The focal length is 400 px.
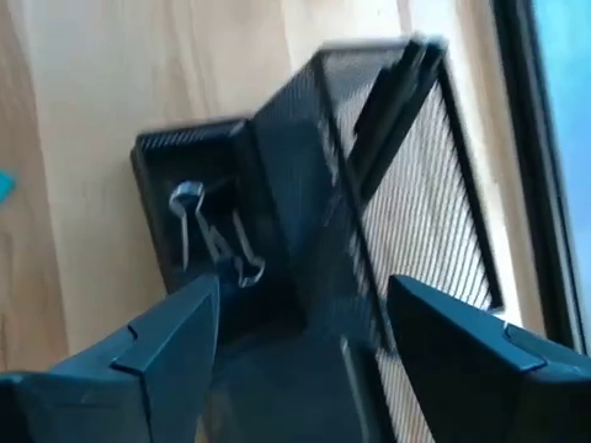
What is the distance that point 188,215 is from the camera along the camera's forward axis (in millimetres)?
181

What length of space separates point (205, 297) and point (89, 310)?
4.56 inches

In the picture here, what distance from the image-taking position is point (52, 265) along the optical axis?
169mm

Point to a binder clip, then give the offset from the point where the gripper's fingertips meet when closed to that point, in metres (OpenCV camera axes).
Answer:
[208,234], offset (-0.045, -0.012, 0.078)

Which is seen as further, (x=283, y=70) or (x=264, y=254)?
(x=283, y=70)

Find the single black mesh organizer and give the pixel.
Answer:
(363, 196)

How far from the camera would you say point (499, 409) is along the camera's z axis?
0.065m

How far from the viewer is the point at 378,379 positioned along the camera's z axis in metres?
0.240

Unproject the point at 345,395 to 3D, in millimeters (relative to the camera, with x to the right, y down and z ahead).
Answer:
(28, 99, 229)

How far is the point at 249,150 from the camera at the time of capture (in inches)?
7.22

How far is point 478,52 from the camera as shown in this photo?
304 millimetres

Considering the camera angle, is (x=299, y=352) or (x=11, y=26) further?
(x=299, y=352)

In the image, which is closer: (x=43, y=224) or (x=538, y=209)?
(x=43, y=224)

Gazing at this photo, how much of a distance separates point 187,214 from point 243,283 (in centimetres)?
4.4

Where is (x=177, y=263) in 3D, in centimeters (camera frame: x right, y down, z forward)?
(-5.5, 2.0, 18.3)

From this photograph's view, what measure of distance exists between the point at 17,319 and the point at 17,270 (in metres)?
0.021

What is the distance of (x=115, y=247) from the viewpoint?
0.182 meters

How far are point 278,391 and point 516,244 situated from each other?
0.210 meters

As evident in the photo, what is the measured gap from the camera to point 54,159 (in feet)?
0.566
